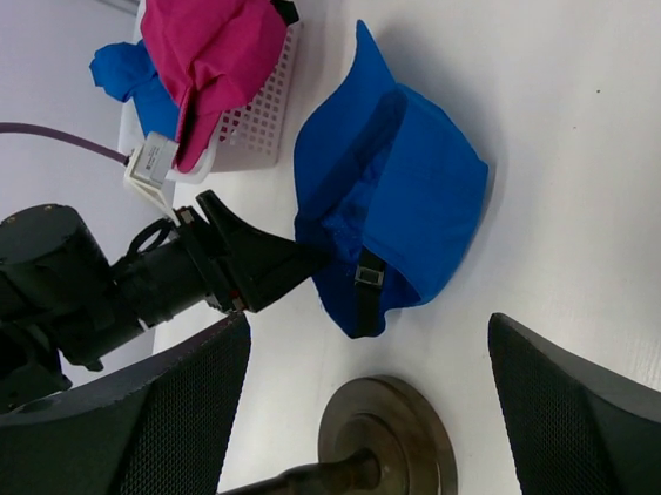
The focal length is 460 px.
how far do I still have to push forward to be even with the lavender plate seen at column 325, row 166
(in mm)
No lavender plate visible
At which pixel can you see a royal blue cap, and how far away, in mm?
column 386, row 204, 327 mm
